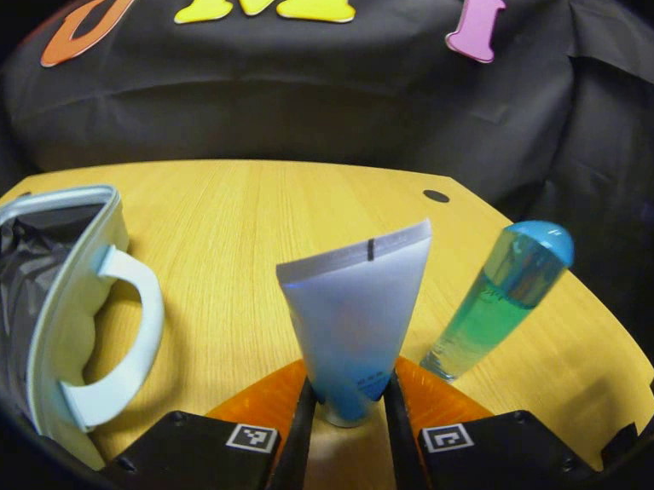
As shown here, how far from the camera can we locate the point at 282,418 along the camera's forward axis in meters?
0.080

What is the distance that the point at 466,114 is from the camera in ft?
1.602

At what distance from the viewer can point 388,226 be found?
0.335m

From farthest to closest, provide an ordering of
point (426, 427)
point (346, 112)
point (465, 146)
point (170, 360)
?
point (465, 146)
point (346, 112)
point (170, 360)
point (426, 427)

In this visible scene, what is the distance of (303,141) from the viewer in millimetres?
486

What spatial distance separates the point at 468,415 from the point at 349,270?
8.0 centimetres

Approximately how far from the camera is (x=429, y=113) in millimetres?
481

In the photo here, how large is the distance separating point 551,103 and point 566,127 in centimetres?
8.3

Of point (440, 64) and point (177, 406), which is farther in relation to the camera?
point (440, 64)

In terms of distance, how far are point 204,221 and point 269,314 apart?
168 millimetres

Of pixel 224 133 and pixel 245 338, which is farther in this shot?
pixel 224 133

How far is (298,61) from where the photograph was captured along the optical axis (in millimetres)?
374

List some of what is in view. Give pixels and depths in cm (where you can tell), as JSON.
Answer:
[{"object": "pale blue suitcase", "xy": [68, 309]}, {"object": "teal bottle", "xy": [499, 301], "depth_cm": 10.0}, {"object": "white-to-blue tube", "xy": [355, 318], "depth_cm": 7.1}]

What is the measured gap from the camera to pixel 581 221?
1.411 ft

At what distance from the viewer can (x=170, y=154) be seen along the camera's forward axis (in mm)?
434

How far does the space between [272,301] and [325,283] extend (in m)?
0.156

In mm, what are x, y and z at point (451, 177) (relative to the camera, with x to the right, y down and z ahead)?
(304, -191, 598)

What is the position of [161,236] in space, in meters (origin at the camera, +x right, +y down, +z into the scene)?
(-0.185, -0.011, 0.261)
